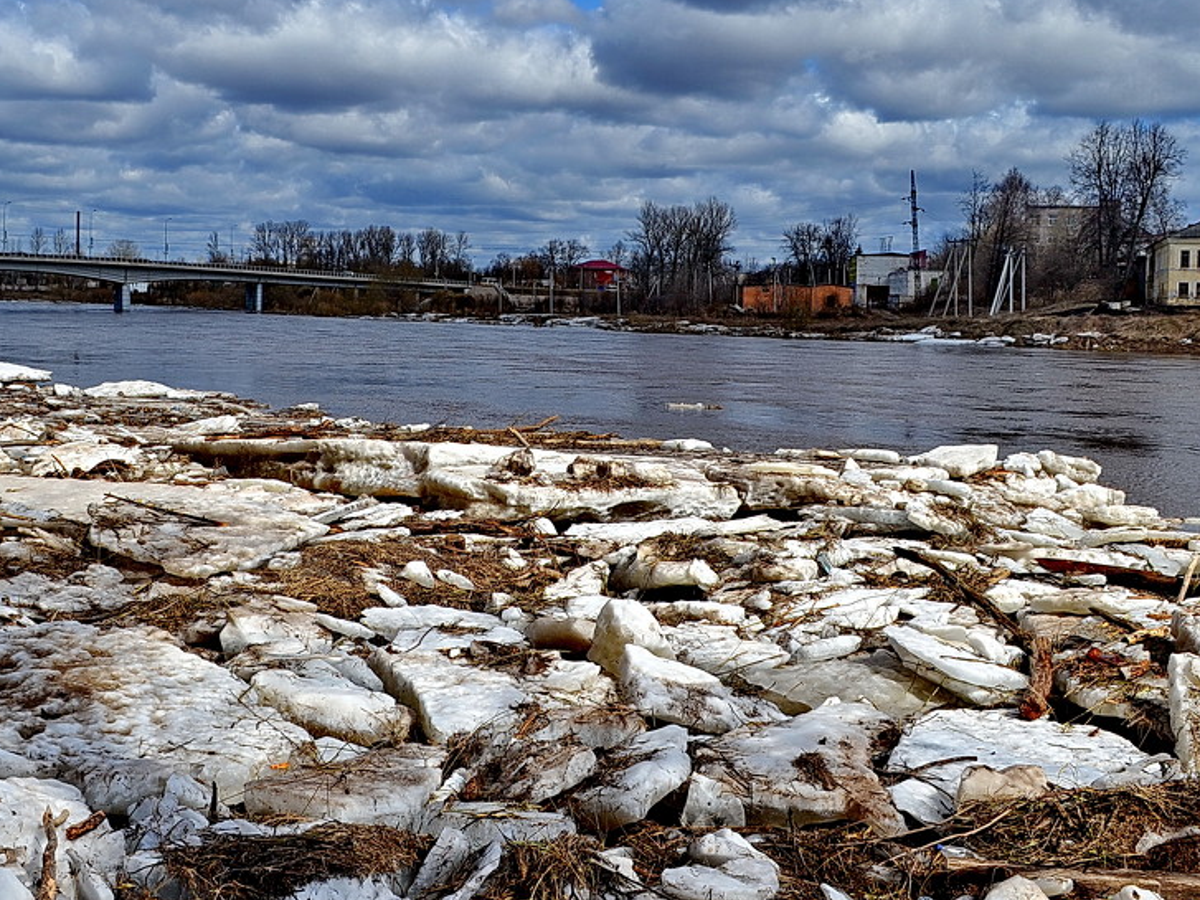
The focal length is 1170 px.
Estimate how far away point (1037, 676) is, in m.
4.055
